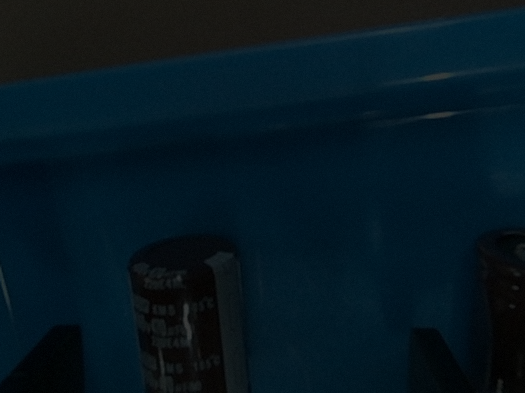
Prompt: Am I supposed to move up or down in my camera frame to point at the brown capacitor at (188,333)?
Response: up

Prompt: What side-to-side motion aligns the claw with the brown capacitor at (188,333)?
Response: 1.3 cm left

